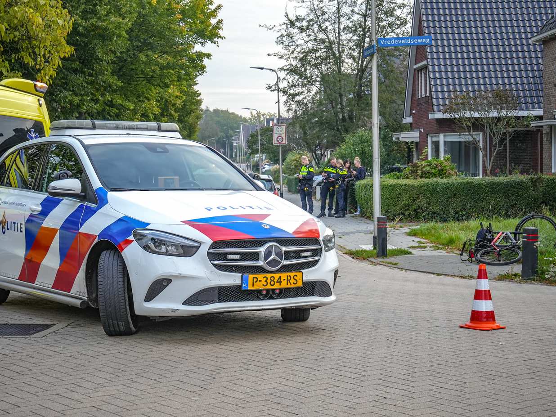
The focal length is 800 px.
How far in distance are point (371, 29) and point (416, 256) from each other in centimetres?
513

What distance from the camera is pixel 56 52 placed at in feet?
56.4

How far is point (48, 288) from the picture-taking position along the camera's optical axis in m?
7.69

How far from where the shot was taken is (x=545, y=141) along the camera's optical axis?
96.4 ft

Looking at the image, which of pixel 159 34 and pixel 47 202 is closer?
pixel 47 202

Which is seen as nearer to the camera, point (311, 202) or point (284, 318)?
point (284, 318)

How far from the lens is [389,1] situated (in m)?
48.7

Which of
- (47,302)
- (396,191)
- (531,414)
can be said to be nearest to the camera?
(531,414)

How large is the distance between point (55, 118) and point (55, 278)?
20.1m

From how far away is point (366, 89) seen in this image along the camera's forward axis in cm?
5007

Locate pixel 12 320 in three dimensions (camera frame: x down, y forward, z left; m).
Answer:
(1.11, 7.88, 2.62)

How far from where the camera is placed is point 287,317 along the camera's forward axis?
301 inches

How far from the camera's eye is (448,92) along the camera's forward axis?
30.4m

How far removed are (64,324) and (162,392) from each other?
2759mm

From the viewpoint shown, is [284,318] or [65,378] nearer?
[65,378]

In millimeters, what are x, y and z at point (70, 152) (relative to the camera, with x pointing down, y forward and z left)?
(-552, 7860, 2039)

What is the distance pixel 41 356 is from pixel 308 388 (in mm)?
2288

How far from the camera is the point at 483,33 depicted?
32014mm

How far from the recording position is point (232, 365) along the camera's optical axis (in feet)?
19.4

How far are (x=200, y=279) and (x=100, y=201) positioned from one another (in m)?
1.34

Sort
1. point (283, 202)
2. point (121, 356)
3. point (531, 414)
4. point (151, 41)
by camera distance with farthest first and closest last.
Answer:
point (151, 41) > point (283, 202) > point (121, 356) > point (531, 414)

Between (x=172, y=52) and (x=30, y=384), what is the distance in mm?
29407

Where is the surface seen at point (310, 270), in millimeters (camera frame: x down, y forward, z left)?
(529, 6821, -274)
